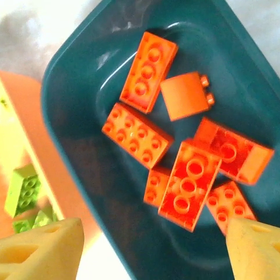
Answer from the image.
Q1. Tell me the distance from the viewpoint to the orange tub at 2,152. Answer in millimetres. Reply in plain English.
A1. 322 mm.

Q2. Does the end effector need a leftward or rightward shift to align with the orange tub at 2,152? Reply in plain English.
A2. Pretty sure it's left.

